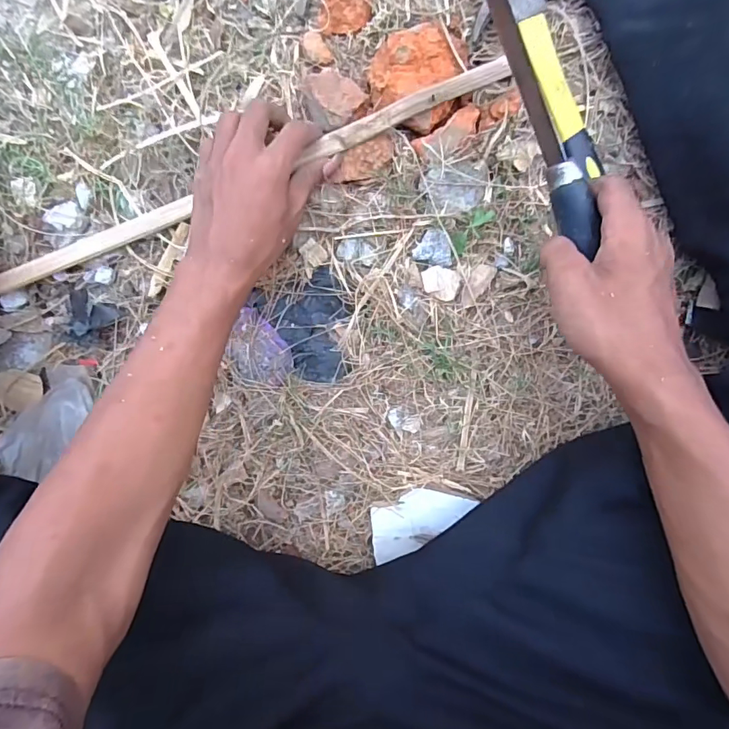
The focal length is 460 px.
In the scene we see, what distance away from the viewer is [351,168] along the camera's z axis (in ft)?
1.231

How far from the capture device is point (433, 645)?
0.323m

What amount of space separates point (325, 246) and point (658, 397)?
0.266m

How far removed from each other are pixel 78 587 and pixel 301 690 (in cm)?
17.1

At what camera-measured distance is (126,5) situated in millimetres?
377

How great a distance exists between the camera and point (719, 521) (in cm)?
23.7

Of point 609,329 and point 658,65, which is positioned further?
point 658,65

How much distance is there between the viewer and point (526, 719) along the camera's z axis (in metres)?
0.297

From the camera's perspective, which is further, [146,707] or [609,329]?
[146,707]

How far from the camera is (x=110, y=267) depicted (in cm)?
40.2

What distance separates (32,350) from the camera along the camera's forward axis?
43.6 centimetres

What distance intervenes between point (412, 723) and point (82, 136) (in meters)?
0.513

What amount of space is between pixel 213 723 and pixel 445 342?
0.315m

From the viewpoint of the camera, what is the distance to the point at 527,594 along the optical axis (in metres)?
0.321

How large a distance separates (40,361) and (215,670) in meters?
0.322

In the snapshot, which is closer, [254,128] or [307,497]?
[254,128]

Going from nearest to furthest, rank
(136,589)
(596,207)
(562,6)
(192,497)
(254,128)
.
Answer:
1. (136,589)
2. (596,207)
3. (254,128)
4. (562,6)
5. (192,497)

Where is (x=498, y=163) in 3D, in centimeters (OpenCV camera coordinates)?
(10.5, -15.9, 36.4)

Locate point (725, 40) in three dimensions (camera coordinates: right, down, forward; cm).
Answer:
(22.1, -20.0, 28.6)

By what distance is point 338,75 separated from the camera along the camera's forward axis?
0.365 metres

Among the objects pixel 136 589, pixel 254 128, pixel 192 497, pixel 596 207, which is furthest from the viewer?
pixel 192 497

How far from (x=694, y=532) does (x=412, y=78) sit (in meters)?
0.351

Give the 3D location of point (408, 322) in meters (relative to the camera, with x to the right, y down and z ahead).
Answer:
(0.037, -0.036, 0.396)
